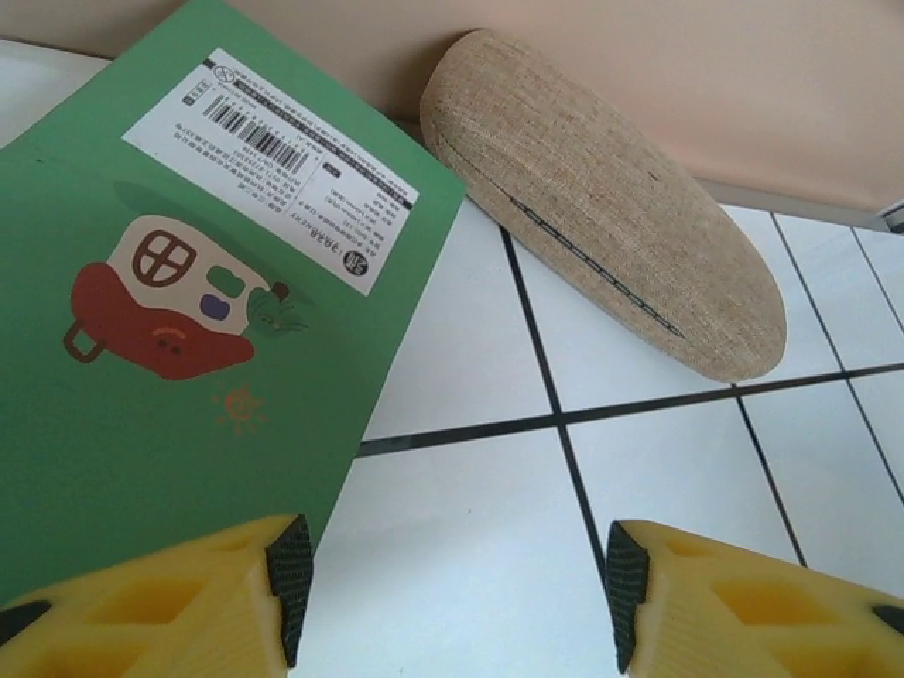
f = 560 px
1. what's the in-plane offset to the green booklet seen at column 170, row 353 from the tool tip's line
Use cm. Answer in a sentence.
Shift it 5.7 cm left and 2.1 cm up.
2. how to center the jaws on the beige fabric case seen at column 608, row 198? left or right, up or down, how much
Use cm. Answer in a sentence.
Move the gripper 4.8 cm right and 3.5 cm up.
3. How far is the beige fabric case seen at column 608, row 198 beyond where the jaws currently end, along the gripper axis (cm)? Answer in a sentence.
It's 10.9 cm.
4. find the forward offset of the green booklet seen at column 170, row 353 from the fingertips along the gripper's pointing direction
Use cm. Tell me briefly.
About 2.8 cm.
